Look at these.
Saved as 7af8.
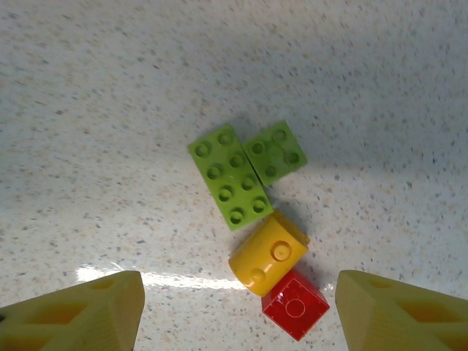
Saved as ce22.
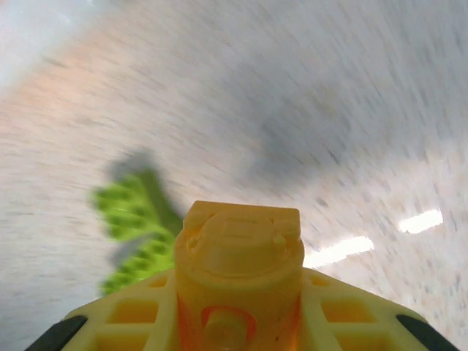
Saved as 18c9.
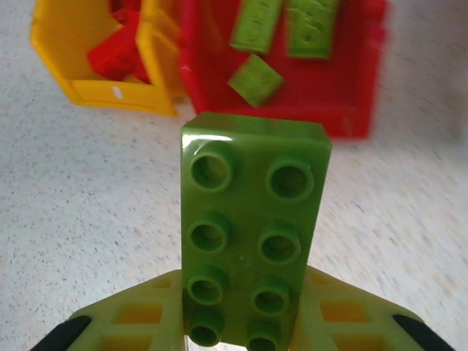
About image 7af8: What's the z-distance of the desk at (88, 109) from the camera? The depth is 8.0 inches.
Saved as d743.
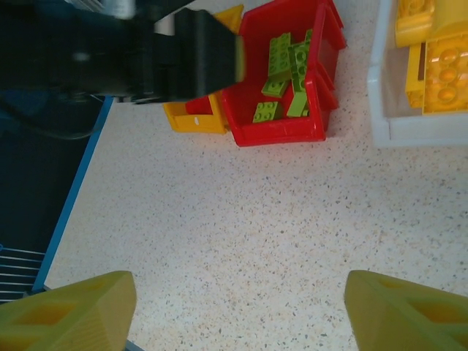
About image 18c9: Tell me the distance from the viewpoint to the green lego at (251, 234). About 2.5 inches from the camera.
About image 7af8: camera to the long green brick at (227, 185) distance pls The long green brick at (227, 185) sits about 7.2 inches away.
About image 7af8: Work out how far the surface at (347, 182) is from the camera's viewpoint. Looks like 7.9 inches.
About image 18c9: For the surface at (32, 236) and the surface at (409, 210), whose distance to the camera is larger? The surface at (32, 236) is further away.
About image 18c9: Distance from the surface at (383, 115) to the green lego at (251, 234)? About 7.6 inches.
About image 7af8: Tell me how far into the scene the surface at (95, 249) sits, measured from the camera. 8.3 inches from the camera.
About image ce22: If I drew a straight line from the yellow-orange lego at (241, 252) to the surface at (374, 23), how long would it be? Estimated: 4.7 inches.
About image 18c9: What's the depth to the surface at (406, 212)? The camera is 8.1 inches from the surface at (406, 212).
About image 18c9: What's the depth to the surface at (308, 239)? Estimated at 2.5 inches.
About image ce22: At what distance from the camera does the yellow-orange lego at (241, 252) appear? Somewhere near 2.5 inches.
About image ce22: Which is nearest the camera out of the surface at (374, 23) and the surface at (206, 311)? The surface at (206, 311) is closer.
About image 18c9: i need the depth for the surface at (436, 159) Close to 7.9 inches.
